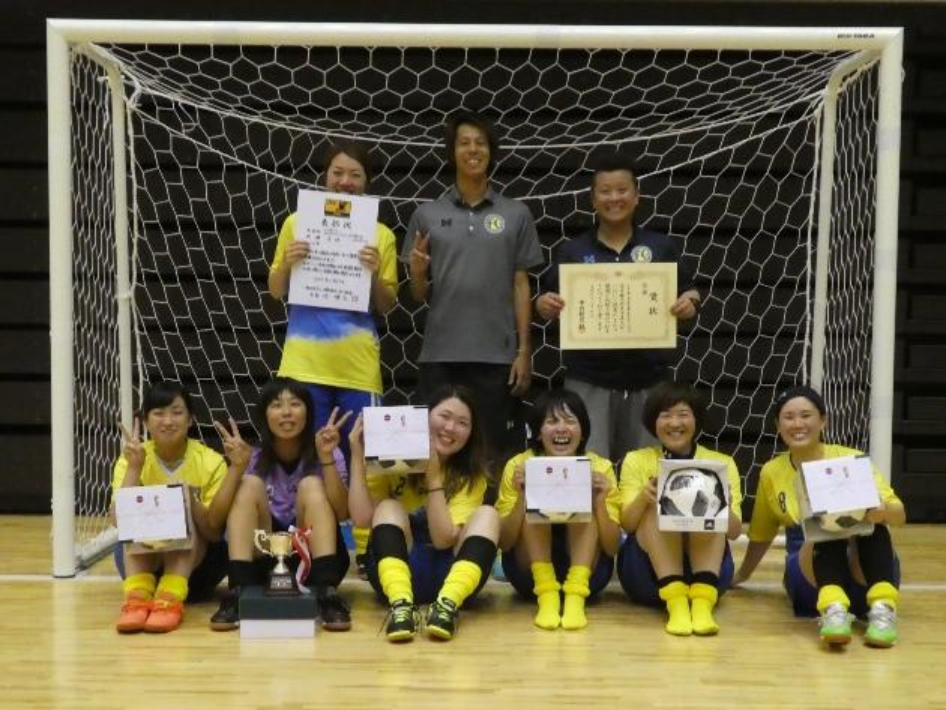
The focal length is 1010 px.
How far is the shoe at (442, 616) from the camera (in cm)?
325.8
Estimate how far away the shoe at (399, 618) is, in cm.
323.2
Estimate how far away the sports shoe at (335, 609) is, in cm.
335.5
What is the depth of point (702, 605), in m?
3.306
